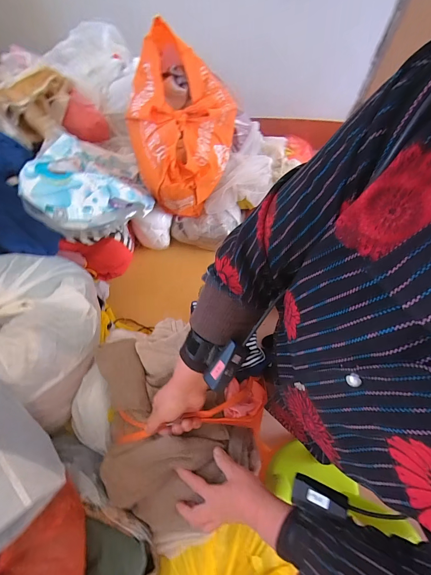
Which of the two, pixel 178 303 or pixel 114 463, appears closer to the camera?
pixel 114 463

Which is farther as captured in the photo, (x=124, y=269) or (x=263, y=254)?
(x=124, y=269)

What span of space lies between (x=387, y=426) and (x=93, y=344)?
1.786 ft

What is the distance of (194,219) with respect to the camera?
0.865 metres

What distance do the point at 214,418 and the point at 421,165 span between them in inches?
17.96

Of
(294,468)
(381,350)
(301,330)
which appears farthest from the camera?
(294,468)

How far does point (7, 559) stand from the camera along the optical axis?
14.41 inches

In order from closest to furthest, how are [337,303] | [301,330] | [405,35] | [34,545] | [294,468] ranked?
1. [337,303]
2. [301,330]
3. [34,545]
4. [294,468]
5. [405,35]

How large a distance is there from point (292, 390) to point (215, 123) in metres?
0.642

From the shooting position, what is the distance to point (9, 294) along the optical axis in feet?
1.878

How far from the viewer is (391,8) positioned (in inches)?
56.40

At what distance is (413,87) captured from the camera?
176mm

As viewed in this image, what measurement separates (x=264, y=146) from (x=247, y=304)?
27.46 inches

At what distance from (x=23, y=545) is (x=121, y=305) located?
1.840ft

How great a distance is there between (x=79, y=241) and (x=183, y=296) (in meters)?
0.328

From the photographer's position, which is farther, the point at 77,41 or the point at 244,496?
the point at 77,41

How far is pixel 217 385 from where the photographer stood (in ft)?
1.215

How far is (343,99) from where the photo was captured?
1773mm

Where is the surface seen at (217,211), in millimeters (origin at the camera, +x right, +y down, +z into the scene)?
(8, -219, 844)

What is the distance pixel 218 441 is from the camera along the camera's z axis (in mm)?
485

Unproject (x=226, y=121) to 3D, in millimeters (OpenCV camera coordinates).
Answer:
(27, -410, 730)

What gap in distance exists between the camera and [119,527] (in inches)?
18.49

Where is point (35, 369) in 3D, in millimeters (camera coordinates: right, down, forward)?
(-330, 152, 536)
